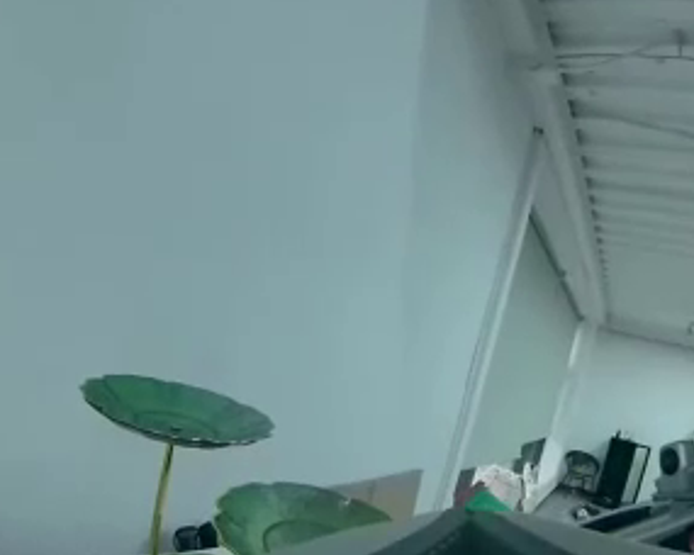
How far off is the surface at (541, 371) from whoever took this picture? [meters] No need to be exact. 3.0
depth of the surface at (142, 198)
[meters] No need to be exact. 0.6
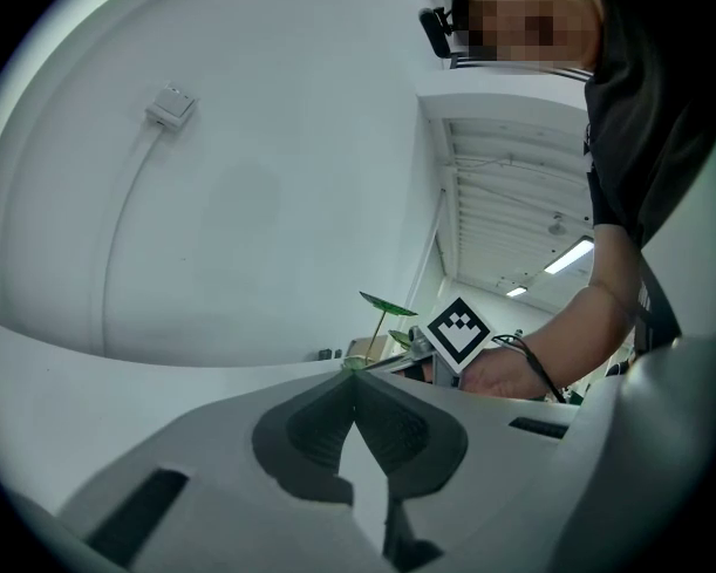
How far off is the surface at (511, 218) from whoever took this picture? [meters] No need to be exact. 1.9
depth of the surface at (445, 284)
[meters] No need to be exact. 4.8
